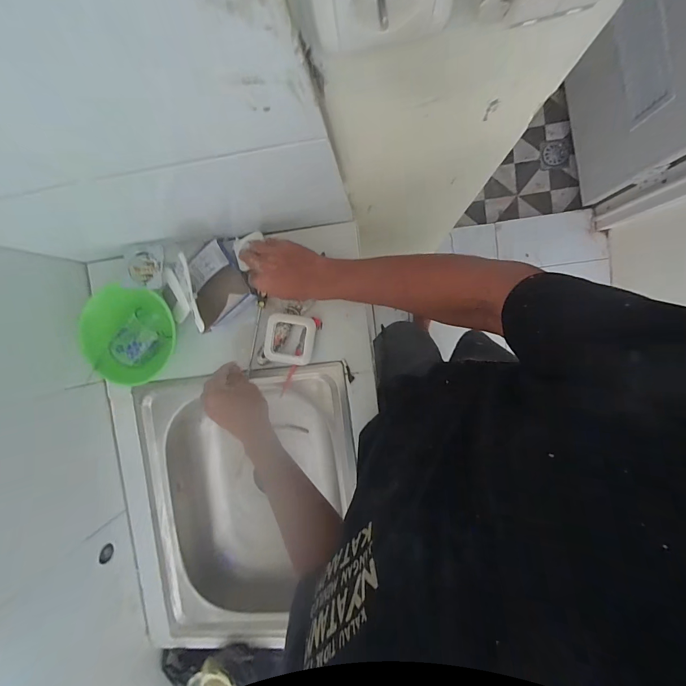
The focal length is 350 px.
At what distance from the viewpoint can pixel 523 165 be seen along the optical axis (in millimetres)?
1398

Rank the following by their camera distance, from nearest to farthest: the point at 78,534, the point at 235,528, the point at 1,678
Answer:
1. the point at 1,678
2. the point at 78,534
3. the point at 235,528

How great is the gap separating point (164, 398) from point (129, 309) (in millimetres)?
176

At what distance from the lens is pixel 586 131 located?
1.172m

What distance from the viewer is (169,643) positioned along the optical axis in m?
0.691

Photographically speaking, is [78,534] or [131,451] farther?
[131,451]

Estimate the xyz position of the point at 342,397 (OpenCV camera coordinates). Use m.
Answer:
(0.000, 0.095, 0.602)

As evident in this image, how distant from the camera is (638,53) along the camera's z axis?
3.011 feet

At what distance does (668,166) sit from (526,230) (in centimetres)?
41.8

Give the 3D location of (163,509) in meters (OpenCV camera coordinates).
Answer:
(-0.338, 0.314, 0.652)

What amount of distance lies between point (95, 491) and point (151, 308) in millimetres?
348

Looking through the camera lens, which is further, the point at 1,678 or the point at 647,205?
the point at 647,205

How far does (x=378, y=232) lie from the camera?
0.686 metres

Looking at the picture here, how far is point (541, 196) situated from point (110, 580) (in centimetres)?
172.8

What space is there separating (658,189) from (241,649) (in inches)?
61.07

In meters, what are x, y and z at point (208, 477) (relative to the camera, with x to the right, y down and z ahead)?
(-0.289, 0.290, 0.746)

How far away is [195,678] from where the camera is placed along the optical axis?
2.139ft

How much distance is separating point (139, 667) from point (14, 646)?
272mm

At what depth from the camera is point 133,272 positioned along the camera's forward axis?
22.41 inches

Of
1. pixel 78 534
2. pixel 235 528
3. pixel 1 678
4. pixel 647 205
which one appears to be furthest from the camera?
pixel 647 205

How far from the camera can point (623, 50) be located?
948mm

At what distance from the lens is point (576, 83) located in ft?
3.696
